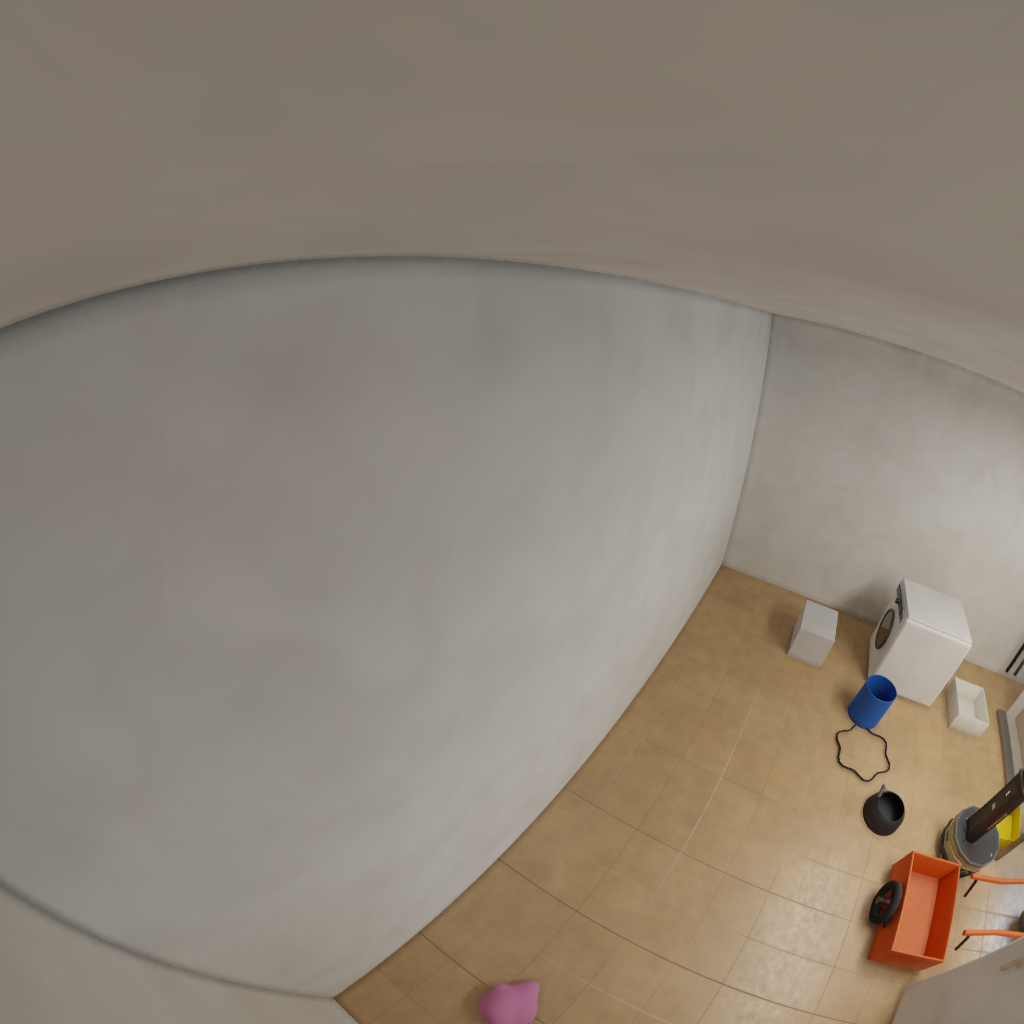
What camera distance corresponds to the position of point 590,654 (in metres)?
2.010

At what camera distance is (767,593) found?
452.0cm

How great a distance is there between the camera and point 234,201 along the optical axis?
0.170 m

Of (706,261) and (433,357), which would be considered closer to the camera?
(706,261)

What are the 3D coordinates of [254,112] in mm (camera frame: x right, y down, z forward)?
(-79, -122, 80)

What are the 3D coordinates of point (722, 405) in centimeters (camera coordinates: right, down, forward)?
(138.9, -70.3, 266.5)

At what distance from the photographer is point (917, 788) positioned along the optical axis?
6.731ft

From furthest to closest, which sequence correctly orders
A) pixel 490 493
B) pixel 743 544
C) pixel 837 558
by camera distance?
1. pixel 743 544
2. pixel 837 558
3. pixel 490 493

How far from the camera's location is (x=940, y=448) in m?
2.901

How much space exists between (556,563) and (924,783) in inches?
155.99

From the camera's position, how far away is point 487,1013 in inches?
47.97

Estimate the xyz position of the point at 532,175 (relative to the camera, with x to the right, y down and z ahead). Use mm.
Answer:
(11, -181, 193)

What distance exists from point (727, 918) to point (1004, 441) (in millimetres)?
4709

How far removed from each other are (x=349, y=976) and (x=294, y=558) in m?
2.450

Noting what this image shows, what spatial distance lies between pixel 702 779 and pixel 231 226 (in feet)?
11.746

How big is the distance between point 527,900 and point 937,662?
13.011ft

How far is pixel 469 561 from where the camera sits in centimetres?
105.0

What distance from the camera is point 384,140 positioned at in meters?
0.129

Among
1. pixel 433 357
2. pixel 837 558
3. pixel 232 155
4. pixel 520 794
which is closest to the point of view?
pixel 232 155

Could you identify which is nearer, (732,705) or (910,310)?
(910,310)

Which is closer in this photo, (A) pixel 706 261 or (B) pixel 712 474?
(A) pixel 706 261

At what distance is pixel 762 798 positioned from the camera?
239.7cm

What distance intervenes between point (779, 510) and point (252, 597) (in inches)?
198.39
